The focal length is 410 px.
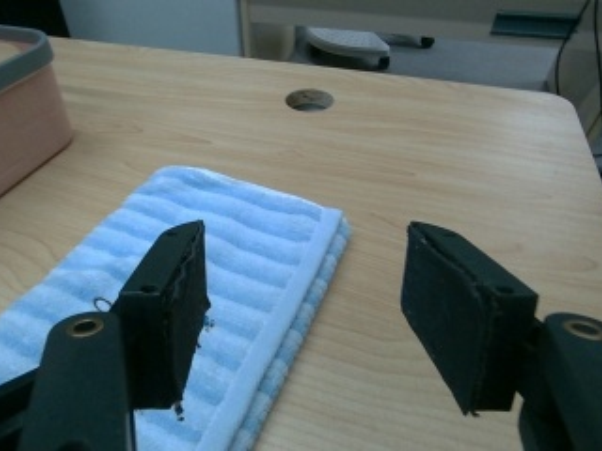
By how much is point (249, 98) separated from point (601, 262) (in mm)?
325

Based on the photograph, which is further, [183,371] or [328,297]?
[328,297]

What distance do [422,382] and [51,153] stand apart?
33.4cm

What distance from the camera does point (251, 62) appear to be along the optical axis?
488 mm

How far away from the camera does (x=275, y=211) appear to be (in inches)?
10.65

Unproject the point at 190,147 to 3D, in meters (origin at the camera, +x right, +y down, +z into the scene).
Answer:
(-0.098, -0.069, 0.355)

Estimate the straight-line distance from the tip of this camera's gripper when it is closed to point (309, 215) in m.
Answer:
0.150

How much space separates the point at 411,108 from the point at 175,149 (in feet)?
0.756

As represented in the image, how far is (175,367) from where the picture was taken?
7.3 cm

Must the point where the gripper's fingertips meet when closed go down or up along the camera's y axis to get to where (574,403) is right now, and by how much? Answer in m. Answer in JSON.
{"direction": "down", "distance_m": 0.017}

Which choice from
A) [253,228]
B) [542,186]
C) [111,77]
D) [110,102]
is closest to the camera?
[253,228]

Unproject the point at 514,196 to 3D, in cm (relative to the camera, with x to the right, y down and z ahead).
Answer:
(15.7, -2.2, 31.4)

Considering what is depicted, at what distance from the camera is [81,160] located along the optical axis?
1.112 feet

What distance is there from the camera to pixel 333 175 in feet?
1.076

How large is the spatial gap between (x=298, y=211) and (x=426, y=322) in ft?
0.588

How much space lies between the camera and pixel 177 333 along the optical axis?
7.4 cm

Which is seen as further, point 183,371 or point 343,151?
point 343,151

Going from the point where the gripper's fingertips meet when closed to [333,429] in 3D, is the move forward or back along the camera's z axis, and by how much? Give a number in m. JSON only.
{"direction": "forward", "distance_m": 0.076}

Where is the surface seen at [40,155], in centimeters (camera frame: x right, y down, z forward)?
(-21.8, -5.9, 32.4)

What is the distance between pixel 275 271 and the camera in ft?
0.780

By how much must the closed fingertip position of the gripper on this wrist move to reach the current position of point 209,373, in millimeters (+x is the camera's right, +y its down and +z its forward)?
(-44, 64, 79)

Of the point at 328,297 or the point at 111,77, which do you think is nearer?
the point at 328,297

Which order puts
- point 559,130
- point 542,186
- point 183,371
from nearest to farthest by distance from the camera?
point 183,371, point 542,186, point 559,130

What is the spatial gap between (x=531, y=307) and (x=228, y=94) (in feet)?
1.333

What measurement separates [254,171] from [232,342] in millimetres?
163

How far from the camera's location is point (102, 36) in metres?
1.526

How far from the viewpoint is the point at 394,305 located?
0.239 meters
